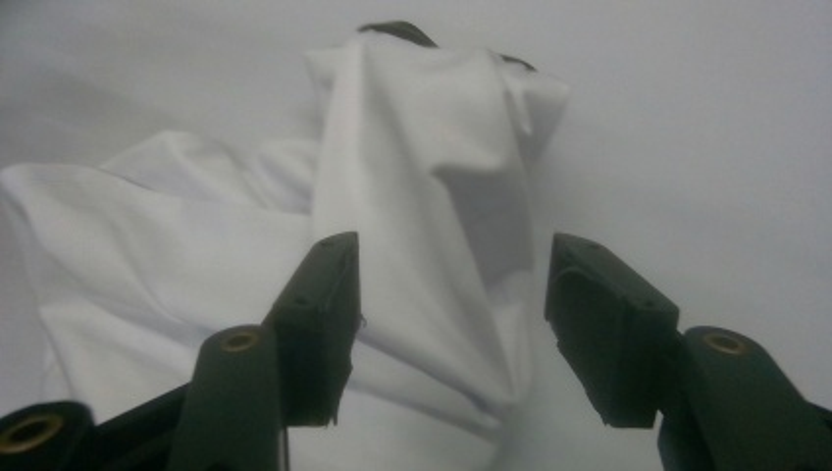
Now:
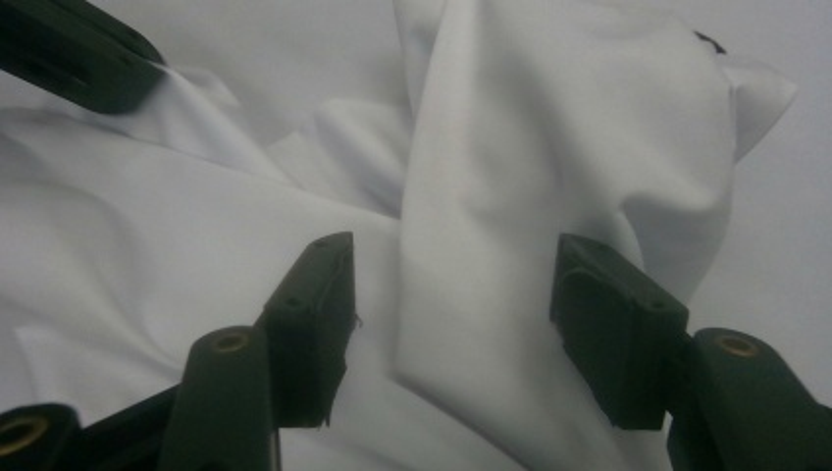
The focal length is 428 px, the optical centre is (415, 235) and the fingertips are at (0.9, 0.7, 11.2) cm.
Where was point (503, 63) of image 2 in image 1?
[376, 100]
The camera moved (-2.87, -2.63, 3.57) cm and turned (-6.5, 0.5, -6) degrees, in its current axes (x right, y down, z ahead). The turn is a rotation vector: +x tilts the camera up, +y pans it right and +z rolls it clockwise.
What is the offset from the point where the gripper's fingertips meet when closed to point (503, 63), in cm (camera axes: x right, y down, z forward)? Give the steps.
Same point in image 1: (376, 100)
Lens distortion: small
With the camera's turn undone = (376, 100) rotated by (6.5, -0.5, 6) degrees = (388, 41)
Disparity in x = 388 − 503 = -115 px
Pixels from centre = 388 − 415 = -27 px
Depth = (focal length × move right − pixels from centre × move ahead) ÷ disparity = (428 × (-2.87) − (-27) × 3.57) ÷ (-115) = (-1228.36 − (-96.39)) ÷ (-115) = -1131.97 ÷ (-115) = 9.8 cm
Right of the camera = (x − centre x) × depth ÷ focal length = (503 − 415) × 9.8 ÷ 428 = 2.0 cm
Down from the camera = (y − centre y) × depth ÷ focal length = (63 − 235) × 9.8 ÷ 428 = -3.9 cm
Offset = (right, down, depth) − fingertips = (2.0, -3.9, 9.8) − (0.9, 0.7, 11.2) = (1.1, -4.6, -1.4) cm
Is that point where the fingertips would close? no
